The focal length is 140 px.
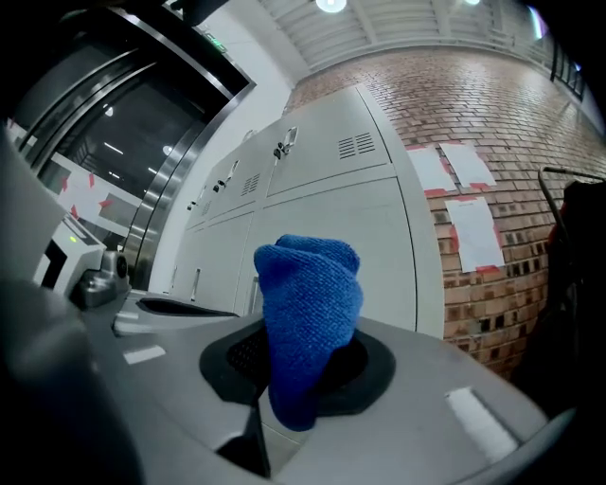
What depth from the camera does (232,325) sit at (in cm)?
7.5

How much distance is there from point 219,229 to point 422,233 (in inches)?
18.33

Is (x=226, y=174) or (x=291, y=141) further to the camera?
(x=226, y=174)

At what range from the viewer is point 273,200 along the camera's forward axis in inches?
11.79

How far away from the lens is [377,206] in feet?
0.589

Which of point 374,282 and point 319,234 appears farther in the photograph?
point 319,234

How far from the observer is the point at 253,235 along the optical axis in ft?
0.963

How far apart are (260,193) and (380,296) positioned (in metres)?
0.325

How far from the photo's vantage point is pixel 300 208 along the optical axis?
0.249 meters

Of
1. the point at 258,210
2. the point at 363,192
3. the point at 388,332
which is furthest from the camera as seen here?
the point at 258,210

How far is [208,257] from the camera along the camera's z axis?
373 millimetres

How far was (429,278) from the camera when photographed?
12.1cm

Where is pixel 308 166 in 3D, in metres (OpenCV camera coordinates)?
(0.011, -0.156, 0.282)

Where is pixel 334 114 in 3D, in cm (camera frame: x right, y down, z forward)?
(8.8, -34.7, 31.4)

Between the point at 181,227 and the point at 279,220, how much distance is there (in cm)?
69.4

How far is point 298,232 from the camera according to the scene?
0.233 m

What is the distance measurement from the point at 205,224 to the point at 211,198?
14.5 centimetres
